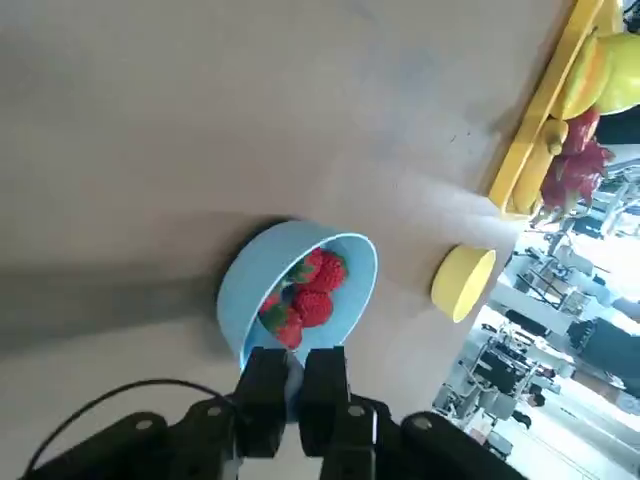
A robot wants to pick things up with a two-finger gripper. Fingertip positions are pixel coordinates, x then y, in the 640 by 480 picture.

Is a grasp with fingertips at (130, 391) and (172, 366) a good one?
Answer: No

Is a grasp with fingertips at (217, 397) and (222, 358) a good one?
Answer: No

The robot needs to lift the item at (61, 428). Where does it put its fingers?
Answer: [[148, 395], [156, 360]]

